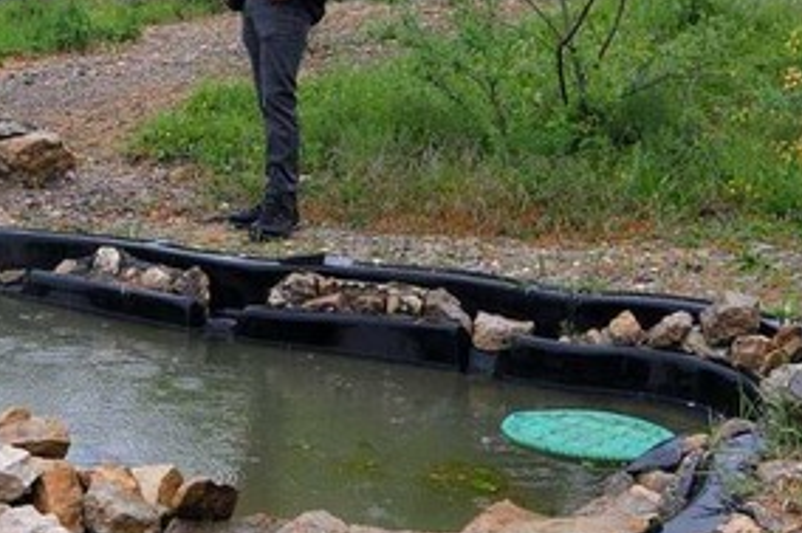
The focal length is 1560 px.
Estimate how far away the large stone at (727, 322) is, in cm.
526.2
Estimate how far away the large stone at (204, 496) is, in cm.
389.3
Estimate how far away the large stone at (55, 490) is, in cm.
374.2
